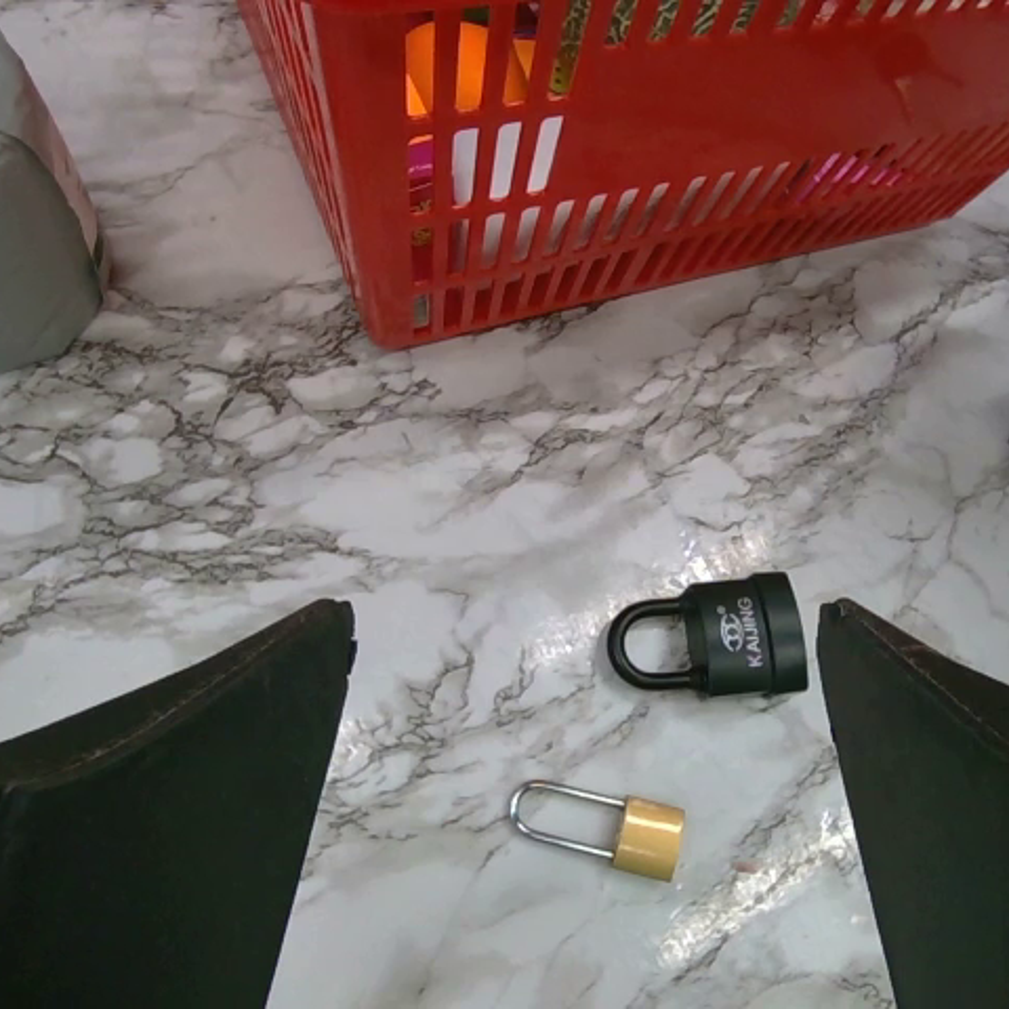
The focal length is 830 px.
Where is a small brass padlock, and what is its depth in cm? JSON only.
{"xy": [646, 850], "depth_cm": 33.9}
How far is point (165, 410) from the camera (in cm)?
36.3
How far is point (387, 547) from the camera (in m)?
0.369
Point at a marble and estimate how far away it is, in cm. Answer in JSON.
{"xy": [221, 463], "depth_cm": 36.2}
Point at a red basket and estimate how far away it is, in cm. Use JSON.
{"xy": [818, 125], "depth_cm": 34.2}
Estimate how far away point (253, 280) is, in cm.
39.6
